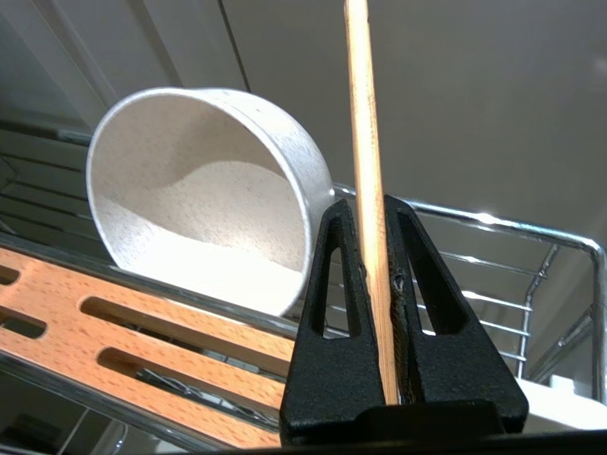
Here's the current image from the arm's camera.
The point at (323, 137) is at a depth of 0.346 metres.
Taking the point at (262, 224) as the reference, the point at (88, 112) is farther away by 0.066 metres.
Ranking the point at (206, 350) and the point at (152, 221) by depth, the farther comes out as the point at (152, 221).
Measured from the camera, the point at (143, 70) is 0.319 metres away.
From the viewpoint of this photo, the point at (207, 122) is 0.212 metres away.
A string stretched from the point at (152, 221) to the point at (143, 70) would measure 0.140 metres.
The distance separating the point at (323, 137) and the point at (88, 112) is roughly 0.173 metres.
